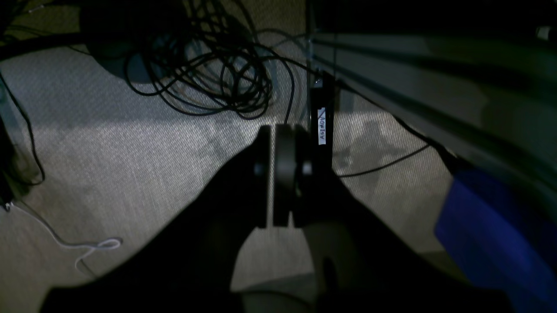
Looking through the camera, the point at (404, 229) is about 0.895 m away.
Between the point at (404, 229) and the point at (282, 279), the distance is 0.534 m.
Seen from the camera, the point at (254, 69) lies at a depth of 0.596 m.
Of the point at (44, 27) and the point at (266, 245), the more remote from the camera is the point at (266, 245).
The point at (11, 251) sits 0.852 m from the camera.
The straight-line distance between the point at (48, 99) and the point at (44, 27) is 0.183 m.
